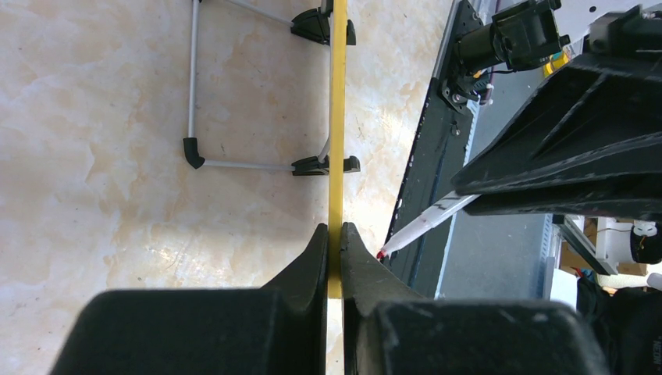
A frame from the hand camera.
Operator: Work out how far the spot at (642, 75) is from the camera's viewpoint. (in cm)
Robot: 13.4 cm
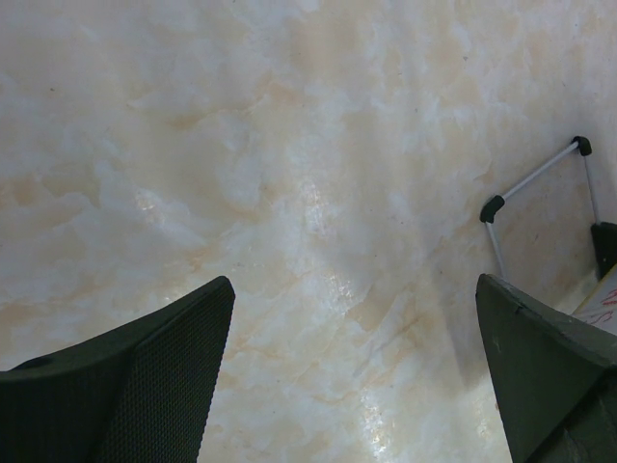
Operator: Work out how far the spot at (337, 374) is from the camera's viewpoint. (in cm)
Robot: 28.4 cm
